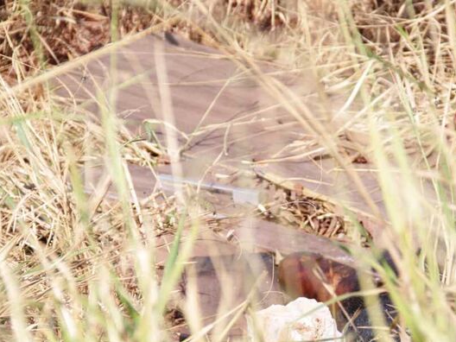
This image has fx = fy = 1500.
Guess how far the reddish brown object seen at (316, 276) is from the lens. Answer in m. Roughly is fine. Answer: Around 1.66 metres.
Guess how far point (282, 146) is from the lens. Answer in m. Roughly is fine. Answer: Around 2.21 metres.
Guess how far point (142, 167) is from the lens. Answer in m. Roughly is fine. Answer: Around 2.05 metres.
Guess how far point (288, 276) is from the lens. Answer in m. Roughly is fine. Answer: Around 1.70 metres.
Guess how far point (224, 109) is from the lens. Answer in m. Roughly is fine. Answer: Around 2.32 metres.
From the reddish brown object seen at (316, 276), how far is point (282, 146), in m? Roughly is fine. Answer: Somewhere around 0.59 metres.
